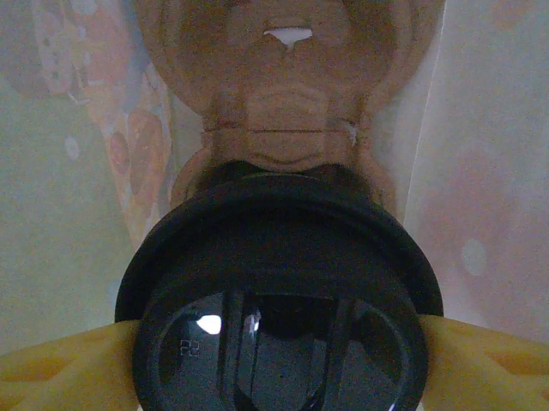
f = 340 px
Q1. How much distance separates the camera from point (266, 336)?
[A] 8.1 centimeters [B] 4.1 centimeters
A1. [A] 8.1 centimeters

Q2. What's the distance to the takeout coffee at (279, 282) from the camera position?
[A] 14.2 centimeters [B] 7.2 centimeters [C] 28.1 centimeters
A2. [B] 7.2 centimeters

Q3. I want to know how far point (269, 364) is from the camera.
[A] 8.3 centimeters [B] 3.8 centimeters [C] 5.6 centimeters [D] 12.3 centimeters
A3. [A] 8.3 centimeters

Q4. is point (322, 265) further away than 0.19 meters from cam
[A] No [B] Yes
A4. [A] No

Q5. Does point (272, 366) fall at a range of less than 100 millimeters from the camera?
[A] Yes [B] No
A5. [A] Yes

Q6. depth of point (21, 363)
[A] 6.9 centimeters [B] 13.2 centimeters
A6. [A] 6.9 centimeters

